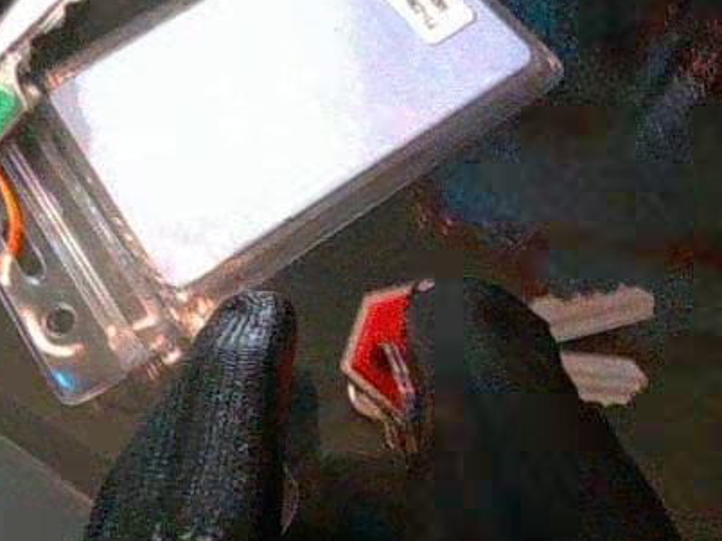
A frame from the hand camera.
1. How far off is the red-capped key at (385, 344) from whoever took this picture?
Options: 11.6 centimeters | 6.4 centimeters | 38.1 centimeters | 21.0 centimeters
11.6 centimeters
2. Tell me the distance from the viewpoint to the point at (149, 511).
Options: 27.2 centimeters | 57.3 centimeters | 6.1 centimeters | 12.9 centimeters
6.1 centimeters
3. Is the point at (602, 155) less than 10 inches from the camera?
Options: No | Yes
Yes
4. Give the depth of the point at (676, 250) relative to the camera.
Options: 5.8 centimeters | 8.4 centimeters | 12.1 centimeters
12.1 centimeters
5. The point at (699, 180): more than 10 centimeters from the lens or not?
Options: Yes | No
Yes
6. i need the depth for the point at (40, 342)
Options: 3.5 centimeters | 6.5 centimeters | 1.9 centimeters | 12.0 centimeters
12.0 centimeters
